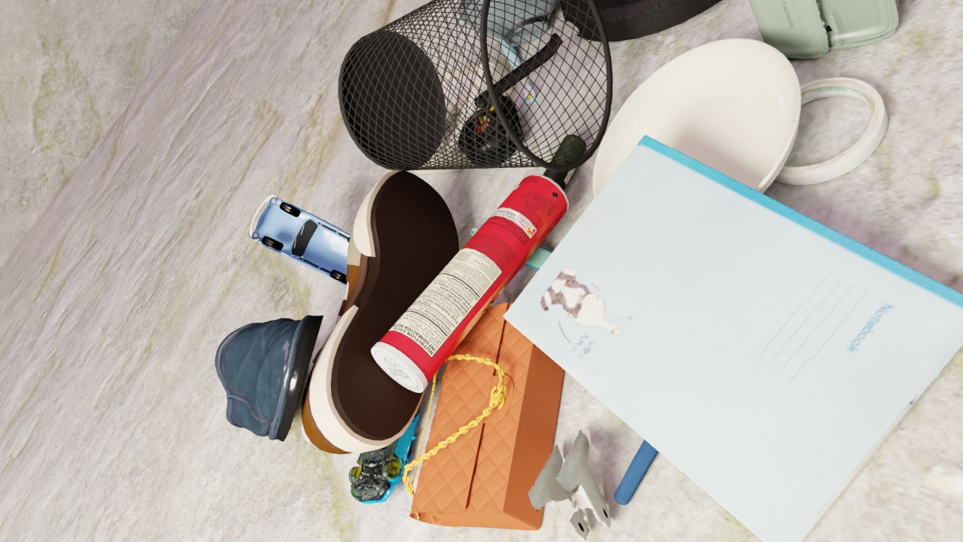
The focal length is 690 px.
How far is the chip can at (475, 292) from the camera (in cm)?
58.0
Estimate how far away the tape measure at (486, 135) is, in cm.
76.2
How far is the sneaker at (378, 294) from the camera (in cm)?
64.9
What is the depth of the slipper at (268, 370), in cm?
64.7
